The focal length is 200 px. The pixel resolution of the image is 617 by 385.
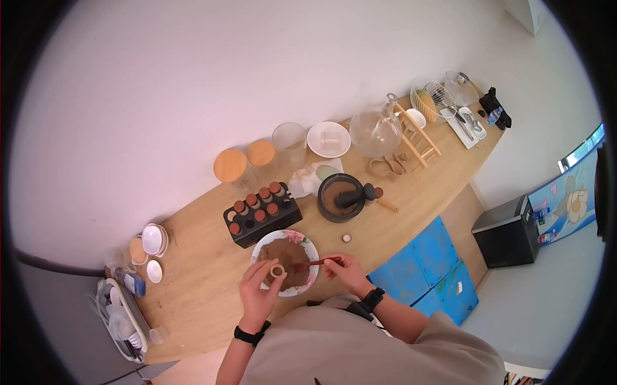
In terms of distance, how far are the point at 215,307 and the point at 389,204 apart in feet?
2.243

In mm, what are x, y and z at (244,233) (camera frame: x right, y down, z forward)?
(-181, 116, 527)

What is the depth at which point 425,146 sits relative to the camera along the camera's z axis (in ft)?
2.229

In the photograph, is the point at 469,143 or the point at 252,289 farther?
the point at 469,143

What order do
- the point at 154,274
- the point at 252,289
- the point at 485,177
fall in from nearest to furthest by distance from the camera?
the point at 252,289
the point at 154,274
the point at 485,177

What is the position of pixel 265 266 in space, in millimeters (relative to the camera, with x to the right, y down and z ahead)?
(-89, 153, 378)

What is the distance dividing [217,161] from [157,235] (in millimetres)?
359

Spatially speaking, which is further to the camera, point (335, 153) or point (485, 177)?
point (485, 177)

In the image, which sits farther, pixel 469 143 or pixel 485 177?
pixel 485 177

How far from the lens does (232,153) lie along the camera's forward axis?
0.519 m

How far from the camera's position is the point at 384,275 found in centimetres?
106.7

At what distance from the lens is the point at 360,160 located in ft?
2.253

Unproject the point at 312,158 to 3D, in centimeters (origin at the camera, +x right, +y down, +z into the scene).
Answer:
(1.1, -11.8, 68.8)

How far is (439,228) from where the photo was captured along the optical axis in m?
1.204

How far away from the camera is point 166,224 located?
609mm

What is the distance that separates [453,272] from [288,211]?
1.387m

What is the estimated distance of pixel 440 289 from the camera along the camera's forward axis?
3.523 ft

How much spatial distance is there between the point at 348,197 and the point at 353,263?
0.182 metres

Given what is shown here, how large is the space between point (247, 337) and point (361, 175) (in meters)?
0.597

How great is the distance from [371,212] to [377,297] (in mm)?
299

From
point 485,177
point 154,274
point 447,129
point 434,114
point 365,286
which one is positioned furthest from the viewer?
point 485,177

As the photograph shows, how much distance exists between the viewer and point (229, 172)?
1.654 feet

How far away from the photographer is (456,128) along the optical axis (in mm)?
773
